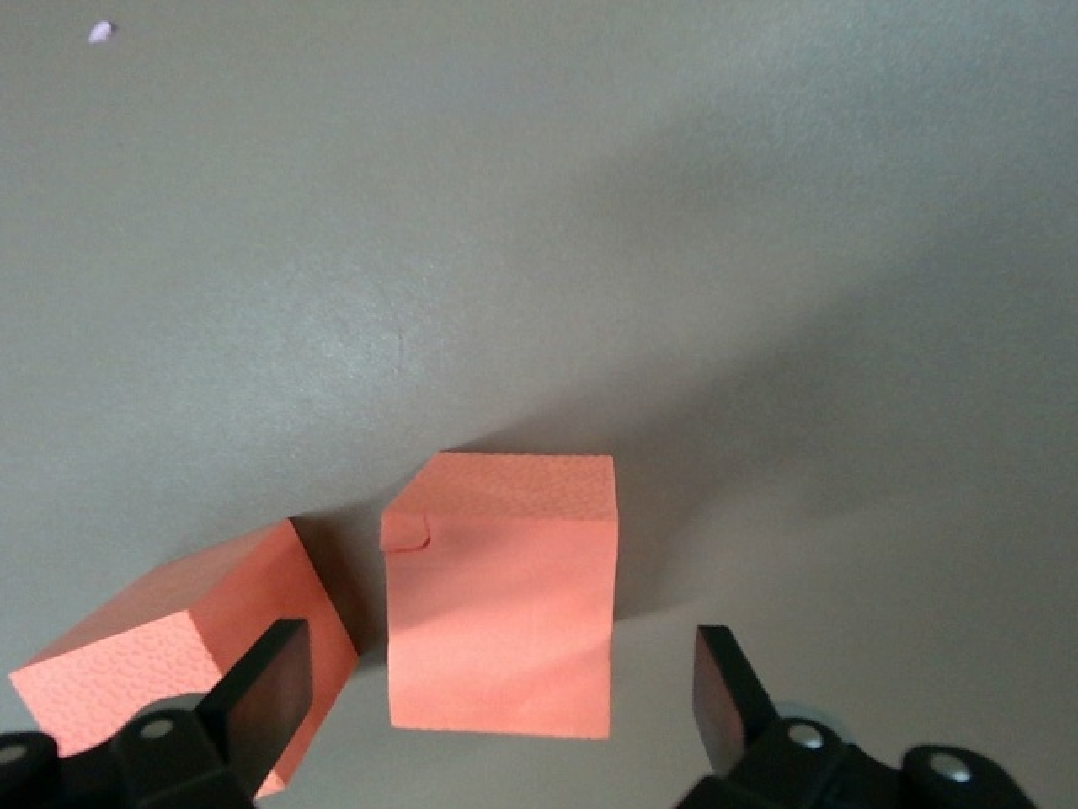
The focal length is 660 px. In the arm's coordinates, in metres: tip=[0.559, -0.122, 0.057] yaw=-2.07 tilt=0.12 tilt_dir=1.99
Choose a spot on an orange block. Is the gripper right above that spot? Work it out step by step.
Orange block: at (499, 543)
Going straight down, the gripper lands at: (505, 650)
Error right in the picture: about 0.000 m
Error up in the picture: about 0.030 m
Picture right, in the arm's axes = (cos(yaw), sin(yaw)) = (cos(-2.07), sin(-2.07)) = (-0.479, -0.878)
Picture up, in the arm's axes = (-sin(yaw), cos(yaw)) = (0.878, -0.479)
Move = error right * picture right + error up * picture up = 0.000 * (-0.479, -0.878) + 0.030 * (0.878, -0.479) = (0.026, -0.014) m
New position = tip + move = (0.559, -0.122) + (0.026, -0.014) = (0.585, -0.136) m
Distance to move = sqrt(0.026^2 + (-0.014)^2) = 0.030 m
Lined up (within 0.02 m)? 0.030 >= 0.02, so no
